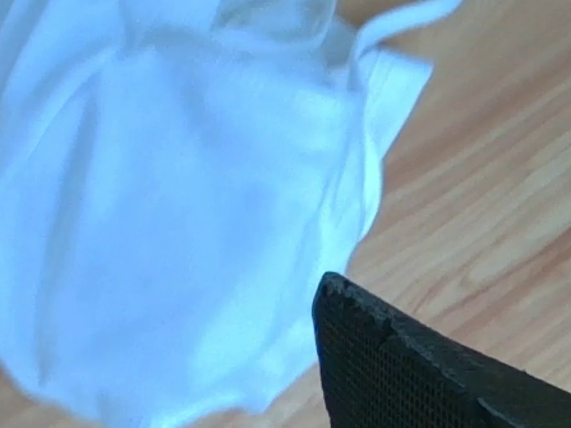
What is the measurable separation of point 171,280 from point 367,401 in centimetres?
10.2

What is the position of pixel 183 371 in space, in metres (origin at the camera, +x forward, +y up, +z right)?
(0.220, -0.041, -0.027)

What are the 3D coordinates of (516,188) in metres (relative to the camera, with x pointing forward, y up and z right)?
(0.334, 0.010, 0.082)

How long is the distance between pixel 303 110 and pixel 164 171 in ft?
0.130

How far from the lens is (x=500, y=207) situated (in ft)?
1.088

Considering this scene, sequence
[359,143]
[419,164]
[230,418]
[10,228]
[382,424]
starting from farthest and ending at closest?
1. [419,164]
2. [230,418]
3. [359,143]
4. [10,228]
5. [382,424]

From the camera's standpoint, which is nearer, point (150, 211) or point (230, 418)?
point (150, 211)

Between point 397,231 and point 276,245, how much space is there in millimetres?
99

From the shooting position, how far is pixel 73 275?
0.214 metres

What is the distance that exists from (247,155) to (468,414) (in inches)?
5.22

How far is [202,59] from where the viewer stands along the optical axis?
0.699 ft

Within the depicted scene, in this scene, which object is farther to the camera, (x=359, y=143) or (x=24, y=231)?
(x=359, y=143)

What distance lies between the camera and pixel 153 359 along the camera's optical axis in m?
0.220

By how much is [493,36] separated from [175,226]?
160 mm

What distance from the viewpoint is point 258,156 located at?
8.72 inches

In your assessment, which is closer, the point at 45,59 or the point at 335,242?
the point at 45,59

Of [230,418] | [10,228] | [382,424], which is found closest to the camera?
[382,424]

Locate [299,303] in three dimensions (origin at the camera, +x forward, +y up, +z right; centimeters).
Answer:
(23.3, -2.4, 0.3)

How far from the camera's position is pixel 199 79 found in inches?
8.37

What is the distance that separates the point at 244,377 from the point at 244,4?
0.101 meters

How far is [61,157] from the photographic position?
8.27 inches

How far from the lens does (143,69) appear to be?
0.694 feet

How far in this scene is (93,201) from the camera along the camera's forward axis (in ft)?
0.691
